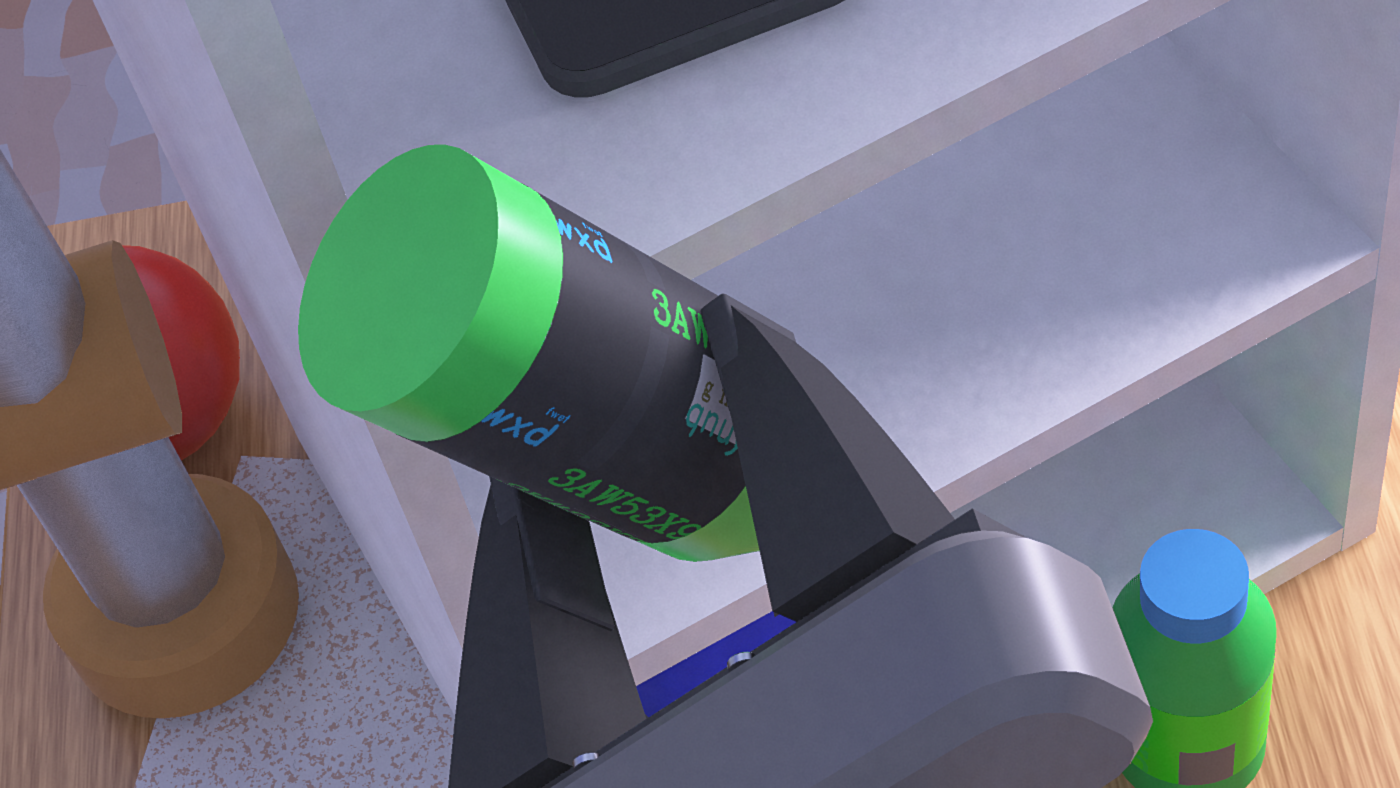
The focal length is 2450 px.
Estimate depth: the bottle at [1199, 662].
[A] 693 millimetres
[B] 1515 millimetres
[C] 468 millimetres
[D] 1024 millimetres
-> A
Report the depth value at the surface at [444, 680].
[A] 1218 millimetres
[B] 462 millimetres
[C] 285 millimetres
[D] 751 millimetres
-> D
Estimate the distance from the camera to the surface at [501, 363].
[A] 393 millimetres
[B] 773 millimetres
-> A
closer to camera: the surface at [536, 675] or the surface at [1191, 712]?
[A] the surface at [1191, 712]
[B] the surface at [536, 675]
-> B
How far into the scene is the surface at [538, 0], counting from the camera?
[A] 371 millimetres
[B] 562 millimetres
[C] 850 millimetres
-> B
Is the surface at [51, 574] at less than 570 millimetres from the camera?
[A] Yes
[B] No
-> B
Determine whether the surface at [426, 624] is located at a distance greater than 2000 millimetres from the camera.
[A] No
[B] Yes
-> A
